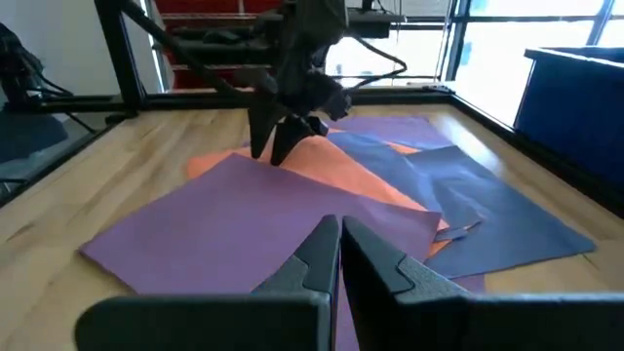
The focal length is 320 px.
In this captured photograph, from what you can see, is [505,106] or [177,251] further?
[505,106]

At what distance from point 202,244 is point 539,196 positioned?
1.353 feet

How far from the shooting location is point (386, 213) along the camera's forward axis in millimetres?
369

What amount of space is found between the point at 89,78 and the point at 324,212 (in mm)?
2212

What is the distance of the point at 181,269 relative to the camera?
294 millimetres

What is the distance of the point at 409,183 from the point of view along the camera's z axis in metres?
0.422

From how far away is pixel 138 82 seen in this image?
694mm

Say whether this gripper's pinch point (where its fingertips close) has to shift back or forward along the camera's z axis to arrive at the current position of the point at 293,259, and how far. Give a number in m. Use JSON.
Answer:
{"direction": "back", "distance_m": 0.037}

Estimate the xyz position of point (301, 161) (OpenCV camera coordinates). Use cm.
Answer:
(-1.6, -2.4, 48.0)

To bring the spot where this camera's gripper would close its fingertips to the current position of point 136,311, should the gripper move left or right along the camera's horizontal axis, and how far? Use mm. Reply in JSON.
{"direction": "left", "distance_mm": 29}

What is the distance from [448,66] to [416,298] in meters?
4.298

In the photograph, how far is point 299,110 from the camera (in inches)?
17.54

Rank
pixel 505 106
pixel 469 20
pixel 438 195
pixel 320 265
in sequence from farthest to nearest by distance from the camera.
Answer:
1. pixel 469 20
2. pixel 505 106
3. pixel 438 195
4. pixel 320 265

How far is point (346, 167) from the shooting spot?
0.463 metres

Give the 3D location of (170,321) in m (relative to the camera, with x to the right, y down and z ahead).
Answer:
(-0.015, 0.015, 0.033)

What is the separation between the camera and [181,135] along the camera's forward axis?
58.4 cm

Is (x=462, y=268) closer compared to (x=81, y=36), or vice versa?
(x=462, y=268)

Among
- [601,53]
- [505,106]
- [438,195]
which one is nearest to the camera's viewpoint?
[438,195]

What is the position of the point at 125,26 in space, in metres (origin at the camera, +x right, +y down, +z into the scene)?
(-0.389, -0.312, 0.651)

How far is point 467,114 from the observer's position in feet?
2.245

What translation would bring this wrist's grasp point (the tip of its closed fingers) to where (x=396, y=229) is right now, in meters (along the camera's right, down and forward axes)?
(0.080, 0.039, 0.234)

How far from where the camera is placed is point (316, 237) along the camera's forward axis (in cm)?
8.5

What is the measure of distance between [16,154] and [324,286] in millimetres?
737

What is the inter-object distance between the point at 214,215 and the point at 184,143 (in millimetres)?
236

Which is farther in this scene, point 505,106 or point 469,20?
point 469,20

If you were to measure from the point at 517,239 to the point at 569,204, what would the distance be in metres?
0.120

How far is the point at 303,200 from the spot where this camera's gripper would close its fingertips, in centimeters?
28.4
